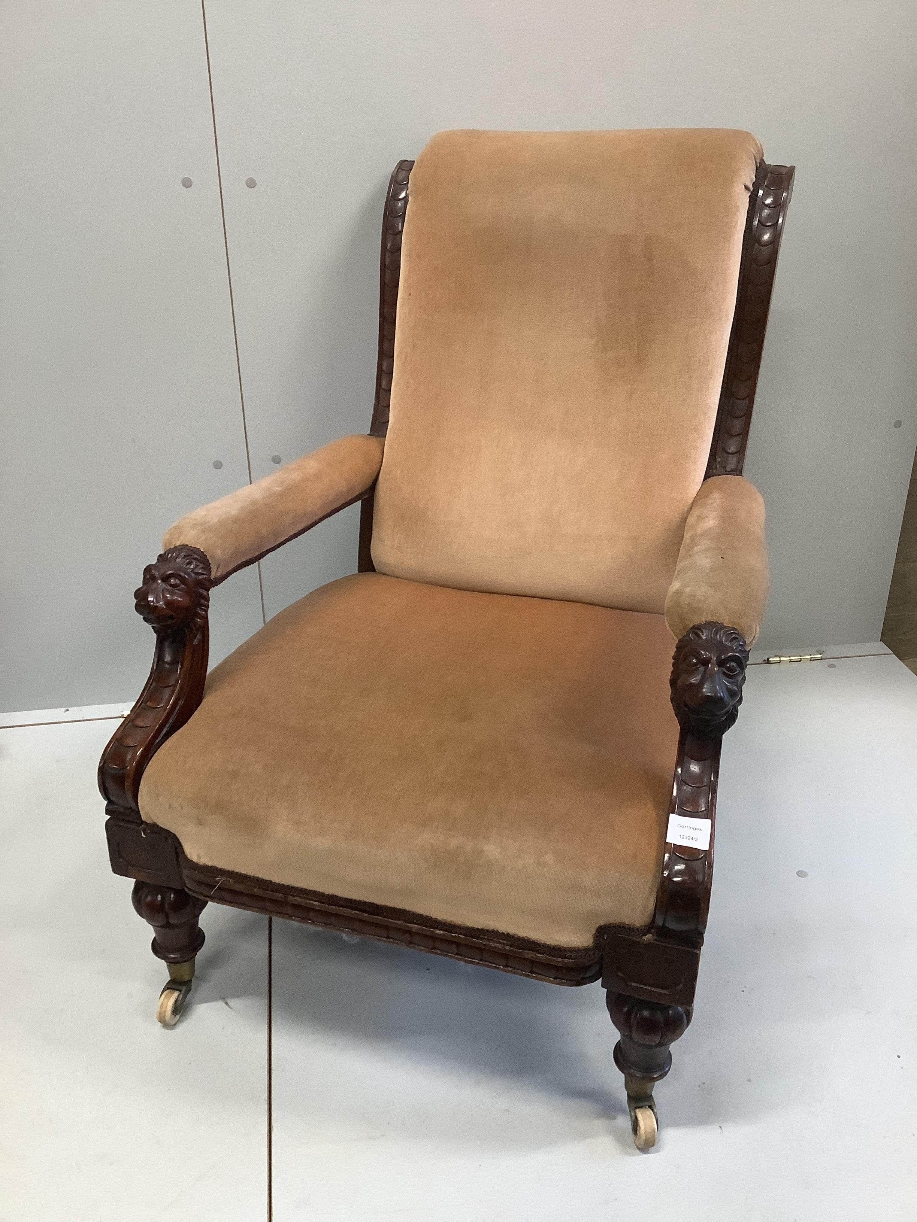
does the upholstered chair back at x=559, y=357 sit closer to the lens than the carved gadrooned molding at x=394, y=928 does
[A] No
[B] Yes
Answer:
A
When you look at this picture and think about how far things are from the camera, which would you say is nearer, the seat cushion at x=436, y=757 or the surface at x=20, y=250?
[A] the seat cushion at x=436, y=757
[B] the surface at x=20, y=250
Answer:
A
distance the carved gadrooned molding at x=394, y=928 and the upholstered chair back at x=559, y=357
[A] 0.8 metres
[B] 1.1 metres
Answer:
A
